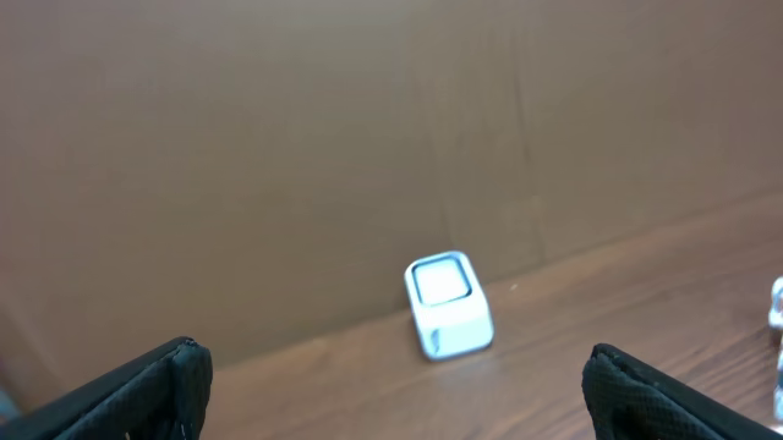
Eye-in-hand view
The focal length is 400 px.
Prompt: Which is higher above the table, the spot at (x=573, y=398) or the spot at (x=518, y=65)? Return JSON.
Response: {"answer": "spot at (x=518, y=65)"}

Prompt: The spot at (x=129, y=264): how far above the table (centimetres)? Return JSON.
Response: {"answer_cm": 19.2}

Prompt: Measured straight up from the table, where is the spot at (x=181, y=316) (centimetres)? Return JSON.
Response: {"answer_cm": 9.2}

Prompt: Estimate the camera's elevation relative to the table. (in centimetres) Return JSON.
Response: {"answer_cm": 34.0}

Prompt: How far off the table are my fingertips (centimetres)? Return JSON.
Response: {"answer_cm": 27.8}

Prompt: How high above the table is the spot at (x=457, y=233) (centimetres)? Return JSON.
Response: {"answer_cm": 9.5}

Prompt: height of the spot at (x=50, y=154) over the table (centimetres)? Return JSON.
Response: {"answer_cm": 36.3}

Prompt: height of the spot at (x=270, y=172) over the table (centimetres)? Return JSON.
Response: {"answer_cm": 26.3}

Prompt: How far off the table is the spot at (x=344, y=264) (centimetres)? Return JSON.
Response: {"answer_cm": 9.9}

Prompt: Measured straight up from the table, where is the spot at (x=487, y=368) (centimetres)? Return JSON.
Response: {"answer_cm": 0.0}

